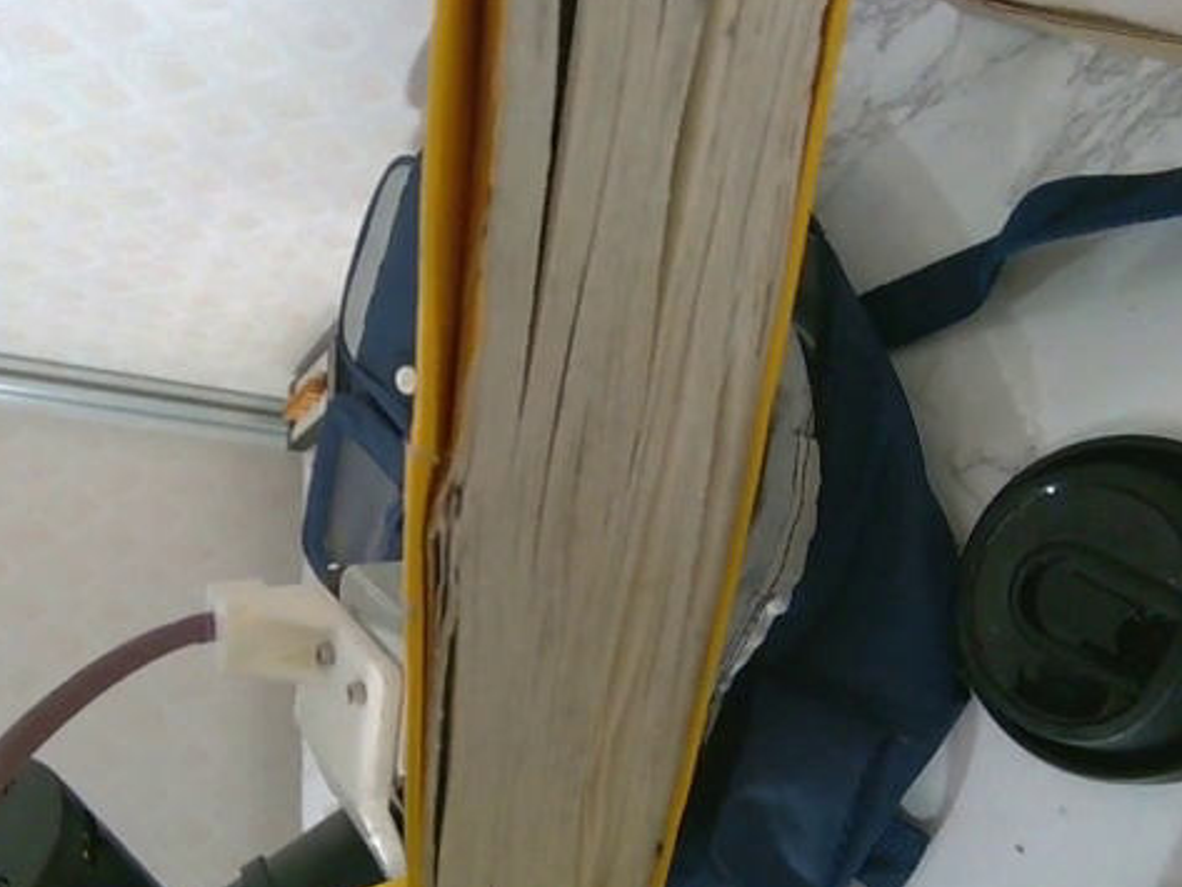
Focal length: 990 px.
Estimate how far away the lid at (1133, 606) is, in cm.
24.8
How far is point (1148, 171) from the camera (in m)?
0.26
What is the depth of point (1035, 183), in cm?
28.7
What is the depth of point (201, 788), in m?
0.90
